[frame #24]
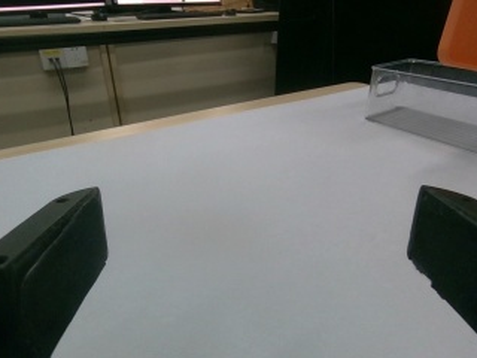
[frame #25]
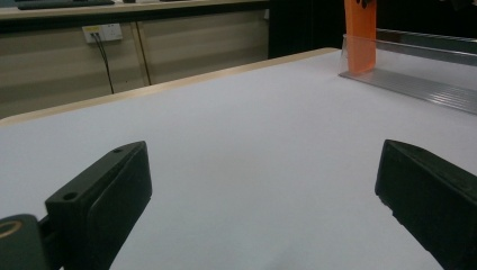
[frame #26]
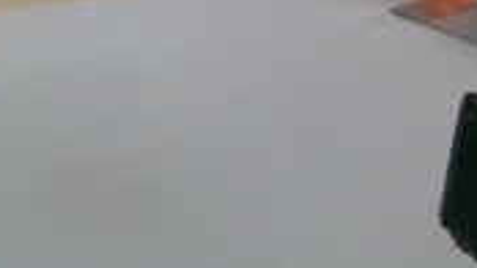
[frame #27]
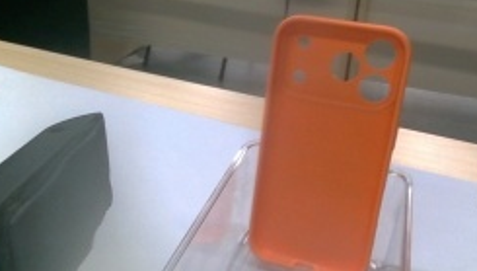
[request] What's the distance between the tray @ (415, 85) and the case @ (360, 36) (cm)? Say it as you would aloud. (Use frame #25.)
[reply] thirteen centimetres
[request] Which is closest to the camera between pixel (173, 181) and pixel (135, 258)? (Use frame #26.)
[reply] pixel (135, 258)
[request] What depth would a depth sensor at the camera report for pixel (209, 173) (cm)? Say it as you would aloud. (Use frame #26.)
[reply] twenty-nine centimetres
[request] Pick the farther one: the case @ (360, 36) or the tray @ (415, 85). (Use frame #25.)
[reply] the case
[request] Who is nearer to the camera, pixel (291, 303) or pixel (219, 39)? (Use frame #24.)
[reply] pixel (291, 303)
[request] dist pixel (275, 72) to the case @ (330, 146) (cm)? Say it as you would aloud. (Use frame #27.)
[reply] five centimetres
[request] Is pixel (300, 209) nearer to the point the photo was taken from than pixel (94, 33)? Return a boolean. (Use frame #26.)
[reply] true
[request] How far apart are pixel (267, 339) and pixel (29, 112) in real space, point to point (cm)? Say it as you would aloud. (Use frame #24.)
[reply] one hundred forty centimetres
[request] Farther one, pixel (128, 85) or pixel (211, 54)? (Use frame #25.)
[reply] pixel (211, 54)
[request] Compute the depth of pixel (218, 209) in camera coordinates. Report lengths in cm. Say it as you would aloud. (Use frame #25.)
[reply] twenty centimetres
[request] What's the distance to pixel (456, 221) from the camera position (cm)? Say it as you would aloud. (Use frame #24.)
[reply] eight centimetres
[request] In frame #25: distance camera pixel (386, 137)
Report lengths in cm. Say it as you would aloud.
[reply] twenty-eight centimetres
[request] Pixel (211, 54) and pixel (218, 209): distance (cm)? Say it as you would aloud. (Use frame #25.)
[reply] one hundred fifty-seven centimetres
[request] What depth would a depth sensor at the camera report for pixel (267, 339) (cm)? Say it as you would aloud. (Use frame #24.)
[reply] seventeen centimetres
